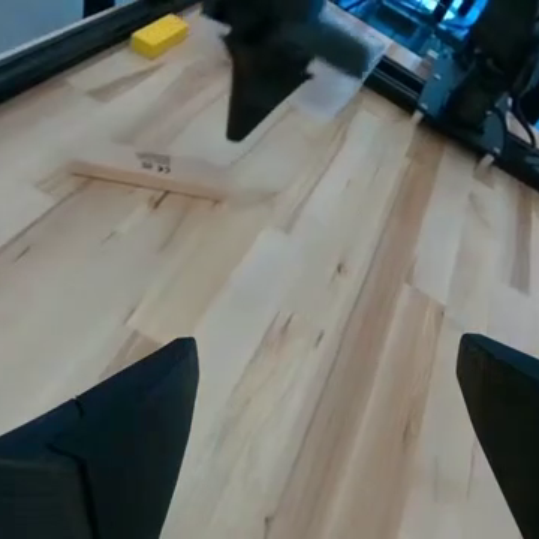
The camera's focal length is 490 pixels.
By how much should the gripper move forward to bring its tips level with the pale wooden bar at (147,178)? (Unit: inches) Approx. 11.7 in.
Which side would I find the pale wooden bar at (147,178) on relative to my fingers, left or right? Left, no doubt.
